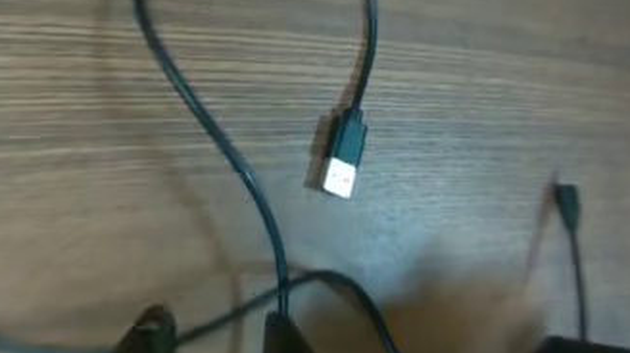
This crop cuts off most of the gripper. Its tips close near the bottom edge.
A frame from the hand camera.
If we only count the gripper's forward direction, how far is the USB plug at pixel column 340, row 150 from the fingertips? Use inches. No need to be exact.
5 inches.

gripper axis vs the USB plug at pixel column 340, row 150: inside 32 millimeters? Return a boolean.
False

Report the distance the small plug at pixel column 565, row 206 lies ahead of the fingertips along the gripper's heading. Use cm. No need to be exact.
18 centimeters.

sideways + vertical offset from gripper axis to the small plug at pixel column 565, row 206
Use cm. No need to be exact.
Right: 16 centimeters, then down: 9 centimeters.

